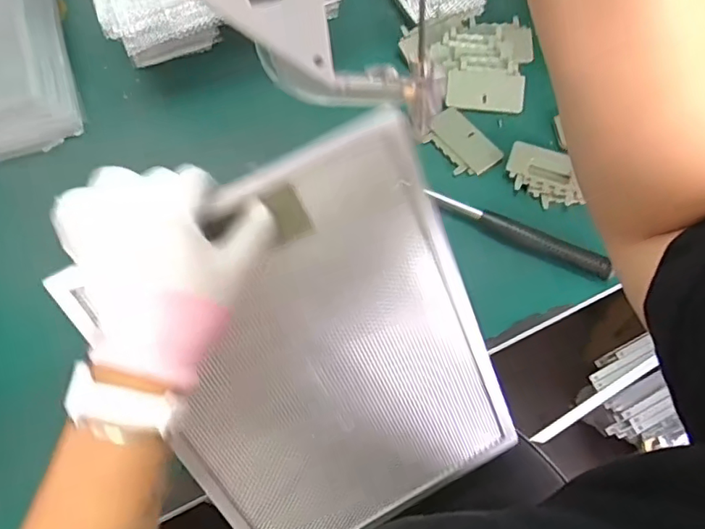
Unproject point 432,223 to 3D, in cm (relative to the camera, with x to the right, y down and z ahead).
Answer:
(6.0, -3.0, 40.9)

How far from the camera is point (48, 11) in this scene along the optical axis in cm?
61.2

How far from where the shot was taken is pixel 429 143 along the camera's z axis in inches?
23.74

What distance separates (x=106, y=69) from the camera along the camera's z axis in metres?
0.649

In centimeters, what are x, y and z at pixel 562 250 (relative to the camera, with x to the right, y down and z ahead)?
(20.4, -1.4, 53.7)

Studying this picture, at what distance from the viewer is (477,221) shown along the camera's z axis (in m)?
0.548

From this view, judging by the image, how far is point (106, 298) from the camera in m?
0.331

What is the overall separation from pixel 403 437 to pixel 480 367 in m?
0.101

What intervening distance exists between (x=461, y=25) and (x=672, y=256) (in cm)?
46.8

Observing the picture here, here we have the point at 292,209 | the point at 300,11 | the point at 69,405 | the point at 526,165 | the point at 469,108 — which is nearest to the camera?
the point at 300,11

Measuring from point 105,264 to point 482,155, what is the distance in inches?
15.98

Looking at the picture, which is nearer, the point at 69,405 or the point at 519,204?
the point at 69,405

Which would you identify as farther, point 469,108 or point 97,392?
point 469,108

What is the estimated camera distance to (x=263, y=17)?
0.224m

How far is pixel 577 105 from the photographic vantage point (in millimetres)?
275

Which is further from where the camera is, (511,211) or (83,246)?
(511,211)

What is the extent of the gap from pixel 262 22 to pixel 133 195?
0.508 feet

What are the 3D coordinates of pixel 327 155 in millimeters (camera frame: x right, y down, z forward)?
(-17, -74, 372)

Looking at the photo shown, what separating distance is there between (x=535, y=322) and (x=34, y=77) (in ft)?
1.847

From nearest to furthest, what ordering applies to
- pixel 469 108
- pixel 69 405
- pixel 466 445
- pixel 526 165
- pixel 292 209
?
pixel 69 405 < pixel 292 209 < pixel 466 445 < pixel 526 165 < pixel 469 108

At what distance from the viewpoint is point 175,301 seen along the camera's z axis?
318 millimetres

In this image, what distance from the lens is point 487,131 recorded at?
0.625m

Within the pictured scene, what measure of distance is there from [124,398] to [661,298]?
292 mm
